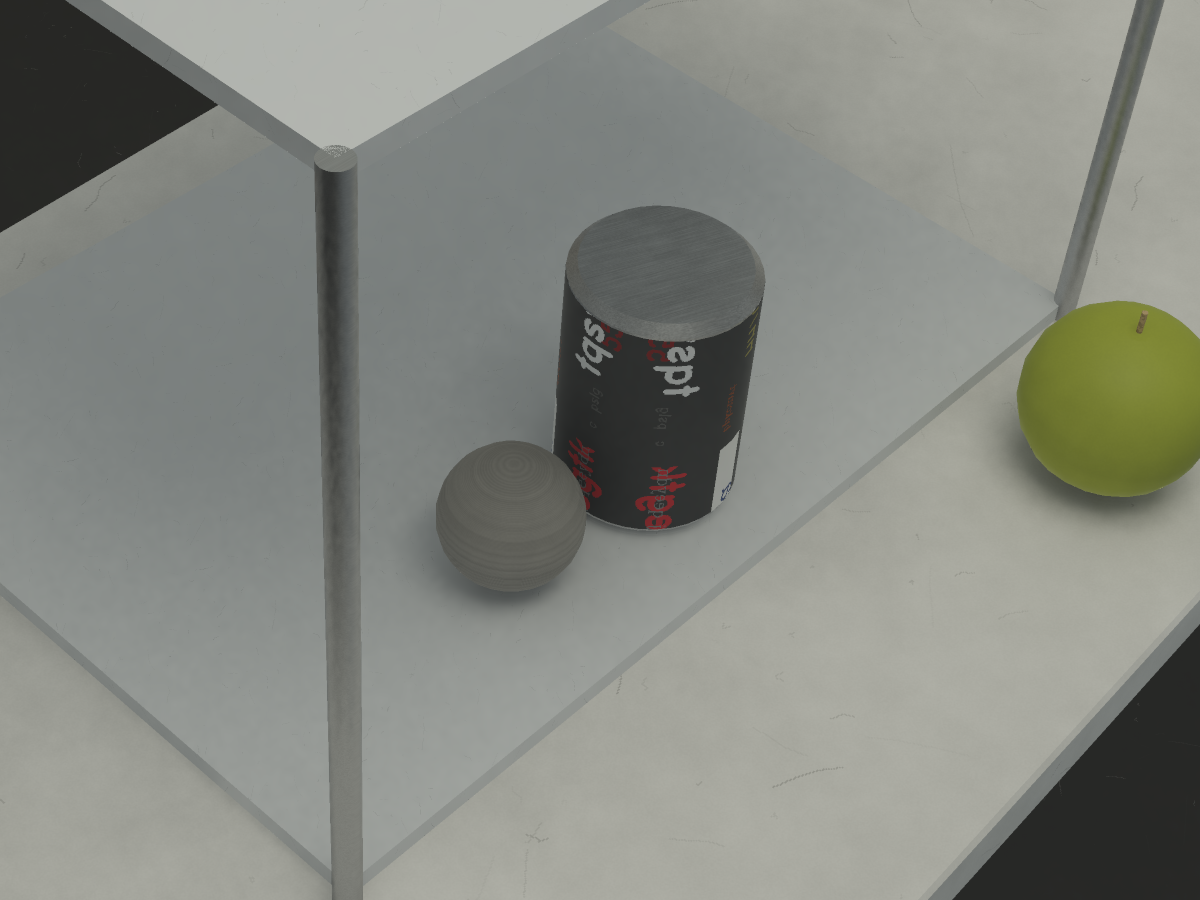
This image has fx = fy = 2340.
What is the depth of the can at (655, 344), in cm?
91.0
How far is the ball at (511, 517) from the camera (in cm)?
87.4
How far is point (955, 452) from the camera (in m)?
0.97
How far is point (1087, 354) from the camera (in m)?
0.92
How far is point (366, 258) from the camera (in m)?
1.02
